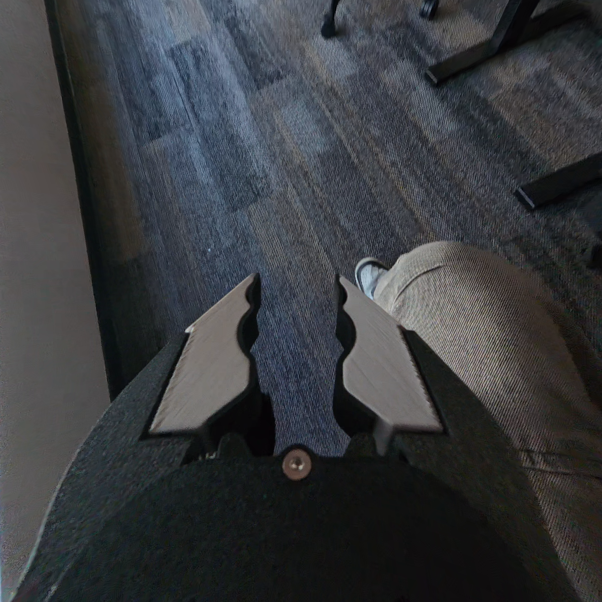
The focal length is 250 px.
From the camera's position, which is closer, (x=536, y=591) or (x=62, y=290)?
(x=536, y=591)

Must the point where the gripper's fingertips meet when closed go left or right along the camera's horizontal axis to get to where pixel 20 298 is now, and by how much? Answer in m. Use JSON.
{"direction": "left", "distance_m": 0.696}

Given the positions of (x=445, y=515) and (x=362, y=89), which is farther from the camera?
(x=362, y=89)

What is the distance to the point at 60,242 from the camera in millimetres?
802

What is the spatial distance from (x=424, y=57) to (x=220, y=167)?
88.9 centimetres

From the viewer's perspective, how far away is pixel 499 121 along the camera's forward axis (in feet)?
2.799

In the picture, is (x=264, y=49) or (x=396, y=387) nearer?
(x=396, y=387)

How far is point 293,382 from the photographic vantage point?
29.35 inches

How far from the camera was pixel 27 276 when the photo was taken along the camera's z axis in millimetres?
665

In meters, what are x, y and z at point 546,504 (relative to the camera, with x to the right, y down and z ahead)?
(0.131, 0.109, 0.135)

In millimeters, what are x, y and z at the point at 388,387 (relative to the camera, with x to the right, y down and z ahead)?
(25, 25, 72)

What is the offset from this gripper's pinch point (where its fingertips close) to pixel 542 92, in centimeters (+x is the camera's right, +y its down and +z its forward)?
(82.0, -69.1, 70.3)

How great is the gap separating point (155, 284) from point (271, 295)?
1.401 ft

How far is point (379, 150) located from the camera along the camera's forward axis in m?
0.898

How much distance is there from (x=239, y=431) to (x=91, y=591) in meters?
0.037

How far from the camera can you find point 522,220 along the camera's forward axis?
0.762 m

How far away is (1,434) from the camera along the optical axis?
493 mm

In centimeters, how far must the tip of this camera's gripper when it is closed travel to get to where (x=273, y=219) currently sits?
79.6

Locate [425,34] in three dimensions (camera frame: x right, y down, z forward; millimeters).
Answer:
(491, -1050, 996)

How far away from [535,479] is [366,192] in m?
0.886

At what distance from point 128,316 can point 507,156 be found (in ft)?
4.506

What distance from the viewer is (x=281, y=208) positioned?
0.900m

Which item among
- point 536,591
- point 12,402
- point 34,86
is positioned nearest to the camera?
point 536,591

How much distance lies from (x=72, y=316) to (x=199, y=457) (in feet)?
3.060

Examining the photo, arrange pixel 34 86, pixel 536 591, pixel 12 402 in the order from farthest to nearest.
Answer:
pixel 34 86, pixel 12 402, pixel 536 591

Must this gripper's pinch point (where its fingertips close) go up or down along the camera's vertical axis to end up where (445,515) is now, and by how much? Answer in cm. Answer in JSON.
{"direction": "down", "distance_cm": 5.2}

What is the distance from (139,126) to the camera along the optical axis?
110.6 cm
